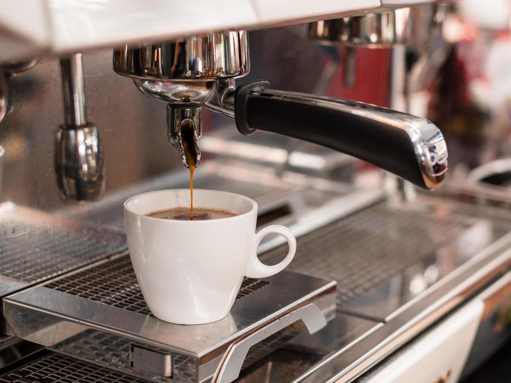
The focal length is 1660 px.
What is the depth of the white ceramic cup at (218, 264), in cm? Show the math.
Endpoints: (128, 251), (296, 251)
Physical span ≈ 9.8 cm
Span in the image = 296 - 128 = 168 px
Distance from the camera = focal length × physical span / span in the image = 1660 × 9.8 / 168 = 96.8 cm
